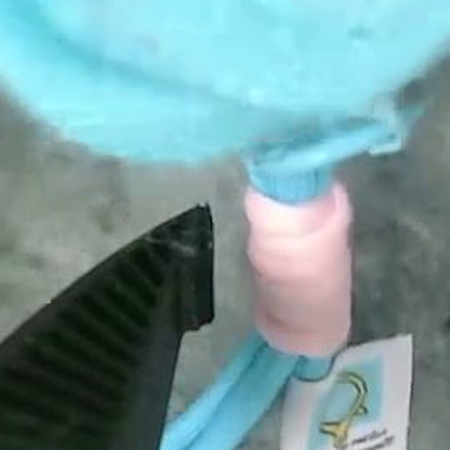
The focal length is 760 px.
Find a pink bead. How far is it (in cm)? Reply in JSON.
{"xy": [297, 241], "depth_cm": 12.2}
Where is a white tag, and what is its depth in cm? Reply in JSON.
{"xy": [346, 418], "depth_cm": 15.5}
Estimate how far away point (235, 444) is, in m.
0.151
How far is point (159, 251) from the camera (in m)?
0.119
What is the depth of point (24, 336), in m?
0.097
